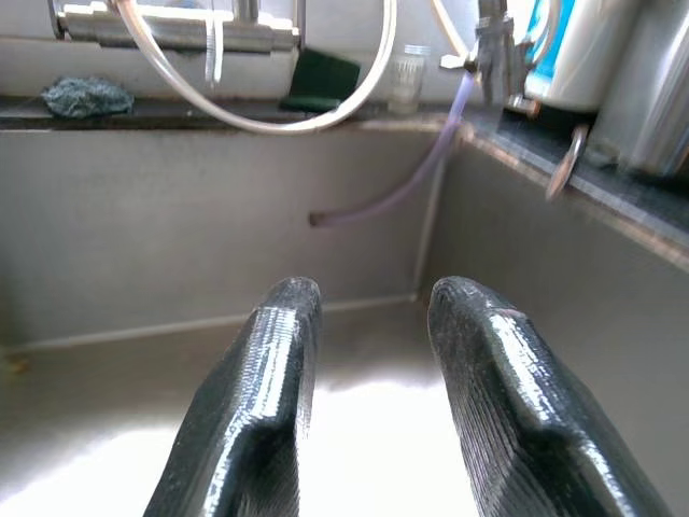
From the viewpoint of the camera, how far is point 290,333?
0.230 ft

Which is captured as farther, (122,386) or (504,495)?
(122,386)

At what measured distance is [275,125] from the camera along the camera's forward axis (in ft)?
1.236

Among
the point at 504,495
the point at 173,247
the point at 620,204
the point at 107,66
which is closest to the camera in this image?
the point at 504,495

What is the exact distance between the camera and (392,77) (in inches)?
16.87

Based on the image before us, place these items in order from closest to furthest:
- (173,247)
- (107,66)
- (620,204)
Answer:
1. (620,204)
2. (107,66)
3. (173,247)

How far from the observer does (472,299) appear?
8.1 centimetres

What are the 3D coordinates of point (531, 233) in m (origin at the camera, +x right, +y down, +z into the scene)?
(0.150, -0.020, 0.354)

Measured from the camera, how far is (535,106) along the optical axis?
419mm

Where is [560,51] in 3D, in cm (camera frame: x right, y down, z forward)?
(19.0, -18.5, 38.7)

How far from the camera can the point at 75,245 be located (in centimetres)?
39.2

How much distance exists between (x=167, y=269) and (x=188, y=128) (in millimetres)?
145

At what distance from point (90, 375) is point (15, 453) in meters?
0.082

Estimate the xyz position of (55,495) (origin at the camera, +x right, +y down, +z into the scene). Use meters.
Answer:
(-0.223, 0.182, 0.329)

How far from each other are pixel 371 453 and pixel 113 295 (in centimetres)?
29.1

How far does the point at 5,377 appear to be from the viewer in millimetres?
397

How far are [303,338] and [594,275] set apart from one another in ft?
0.956

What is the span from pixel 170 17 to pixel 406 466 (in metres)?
0.415

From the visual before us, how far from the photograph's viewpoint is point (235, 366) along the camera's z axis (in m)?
0.065

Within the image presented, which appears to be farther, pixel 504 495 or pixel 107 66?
pixel 107 66

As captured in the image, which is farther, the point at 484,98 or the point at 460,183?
the point at 460,183

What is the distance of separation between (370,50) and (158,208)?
256 millimetres

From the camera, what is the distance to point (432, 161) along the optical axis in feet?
1.504
